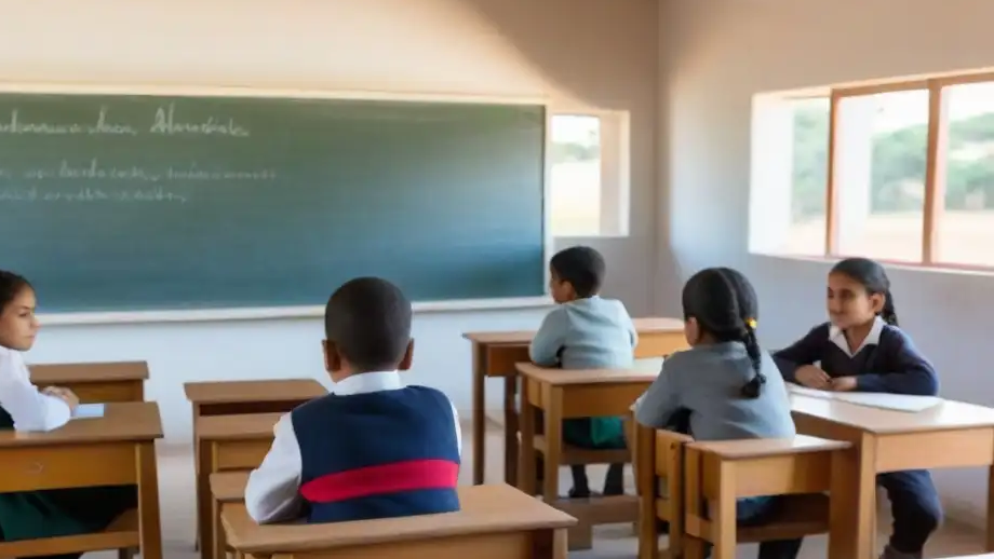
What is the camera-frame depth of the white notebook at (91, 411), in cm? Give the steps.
Opposite edges: (73, 411), (105, 410)
True size across the view ≈ 9.2 cm
Size in the image = √((105 − 73)² + (411 − 410)²) = 32 px
Focal length ≈ 1110 px
Depth = focal length × true size / size in the image = 1110 × 9.2 / 32 = 319.1 cm
